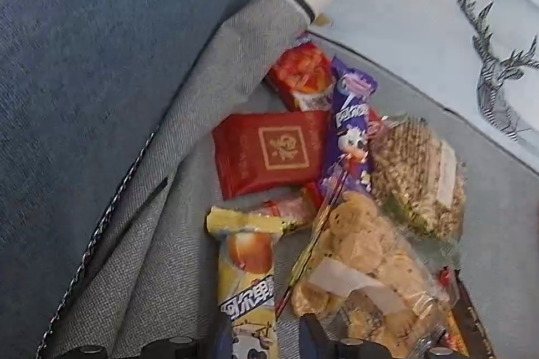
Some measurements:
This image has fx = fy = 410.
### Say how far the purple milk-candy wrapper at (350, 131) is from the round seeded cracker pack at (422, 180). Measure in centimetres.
Somewhere around 5.7 cm.

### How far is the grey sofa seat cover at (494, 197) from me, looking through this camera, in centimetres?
That's 32.2 cm.

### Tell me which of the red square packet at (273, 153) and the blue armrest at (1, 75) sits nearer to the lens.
the blue armrest

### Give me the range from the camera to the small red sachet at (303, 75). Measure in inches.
The small red sachet at (303, 75) sits about 11.7 in away.

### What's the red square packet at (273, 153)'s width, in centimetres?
About 7.0 cm.

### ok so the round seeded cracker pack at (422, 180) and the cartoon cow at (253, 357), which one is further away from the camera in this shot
The round seeded cracker pack is the farther one.

